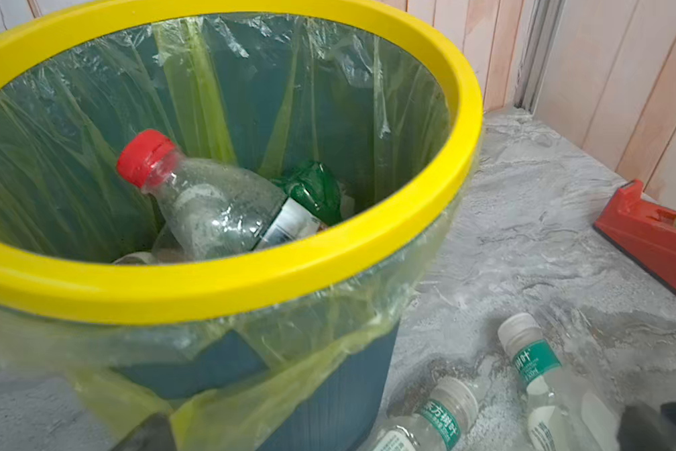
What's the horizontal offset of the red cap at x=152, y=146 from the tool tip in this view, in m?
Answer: left: 0.138
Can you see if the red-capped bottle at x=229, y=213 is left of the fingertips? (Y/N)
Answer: Y.
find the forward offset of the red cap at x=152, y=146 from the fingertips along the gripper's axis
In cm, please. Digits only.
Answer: 18.0
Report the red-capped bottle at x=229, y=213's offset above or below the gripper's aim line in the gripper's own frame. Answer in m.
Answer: down: 0.050
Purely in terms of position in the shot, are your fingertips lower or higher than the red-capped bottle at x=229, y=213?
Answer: Lower.
